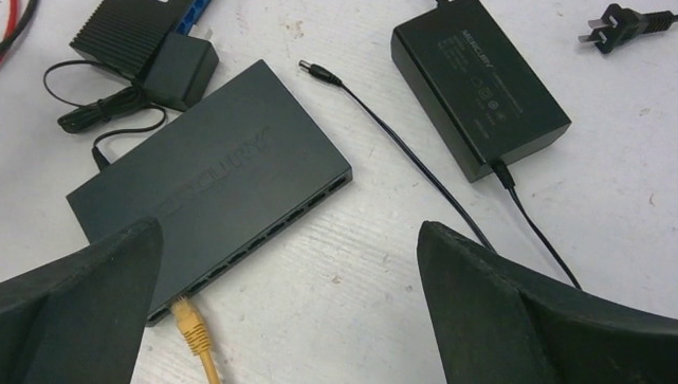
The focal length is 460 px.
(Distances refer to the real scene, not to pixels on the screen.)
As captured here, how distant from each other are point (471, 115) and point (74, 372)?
0.774 feet

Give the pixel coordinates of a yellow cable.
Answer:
(197, 343)

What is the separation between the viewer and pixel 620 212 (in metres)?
0.284

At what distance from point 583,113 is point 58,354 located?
0.315m

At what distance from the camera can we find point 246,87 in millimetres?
297

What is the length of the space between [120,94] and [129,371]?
0.808 ft

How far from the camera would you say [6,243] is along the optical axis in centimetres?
30.1

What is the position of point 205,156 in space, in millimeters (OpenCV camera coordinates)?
(-85, -23, 284)

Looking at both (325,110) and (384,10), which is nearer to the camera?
(325,110)

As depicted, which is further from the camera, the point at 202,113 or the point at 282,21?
the point at 282,21

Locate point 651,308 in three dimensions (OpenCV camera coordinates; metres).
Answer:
(0.170, 0.063, 0.268)

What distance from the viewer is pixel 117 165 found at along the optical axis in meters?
0.287

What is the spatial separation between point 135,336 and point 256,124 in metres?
0.187

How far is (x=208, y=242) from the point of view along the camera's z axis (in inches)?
10.54

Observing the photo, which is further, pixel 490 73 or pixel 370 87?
pixel 370 87

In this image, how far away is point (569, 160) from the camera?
0.969 feet

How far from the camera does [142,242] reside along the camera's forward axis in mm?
124

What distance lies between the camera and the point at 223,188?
277 millimetres
